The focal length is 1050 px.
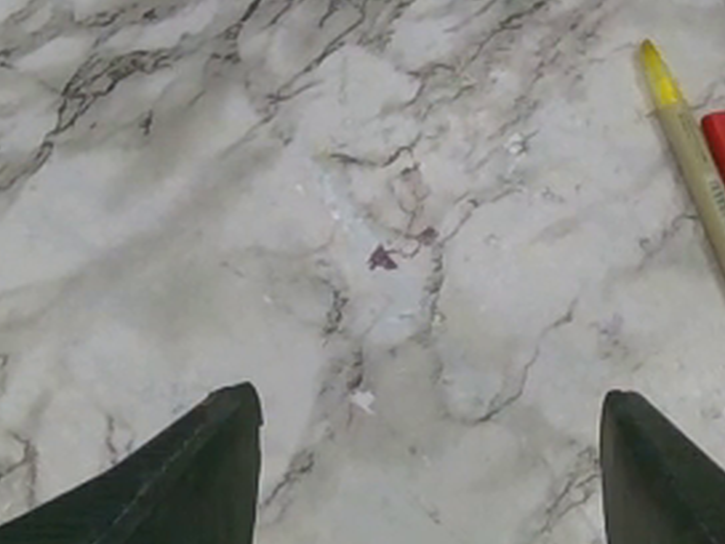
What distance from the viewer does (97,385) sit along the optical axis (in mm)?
325

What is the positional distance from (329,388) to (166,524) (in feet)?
0.756

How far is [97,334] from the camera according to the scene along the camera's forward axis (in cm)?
32.7

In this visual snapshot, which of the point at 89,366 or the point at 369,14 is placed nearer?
the point at 89,366

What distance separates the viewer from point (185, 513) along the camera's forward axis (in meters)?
0.110

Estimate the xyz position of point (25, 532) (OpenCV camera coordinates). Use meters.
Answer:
(-0.030, 0.023, 0.097)

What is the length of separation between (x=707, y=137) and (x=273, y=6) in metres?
0.158

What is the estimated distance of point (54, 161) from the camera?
0.334 metres

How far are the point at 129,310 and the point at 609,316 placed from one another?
0.513 ft

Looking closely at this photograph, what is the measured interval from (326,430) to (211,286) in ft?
0.189

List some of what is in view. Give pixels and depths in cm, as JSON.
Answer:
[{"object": "yellow pen", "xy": [707, 188], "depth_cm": 35.6}]

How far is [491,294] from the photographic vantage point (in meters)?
0.346

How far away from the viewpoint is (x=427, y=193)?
1.144 feet

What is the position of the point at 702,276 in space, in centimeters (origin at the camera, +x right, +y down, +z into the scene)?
(12.0, 0.1, 35.8)

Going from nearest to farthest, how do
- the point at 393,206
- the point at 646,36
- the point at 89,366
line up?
the point at 89,366 < the point at 393,206 < the point at 646,36

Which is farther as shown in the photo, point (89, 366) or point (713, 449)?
point (713, 449)

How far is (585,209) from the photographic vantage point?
0.356m

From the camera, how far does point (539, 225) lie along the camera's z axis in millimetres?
352
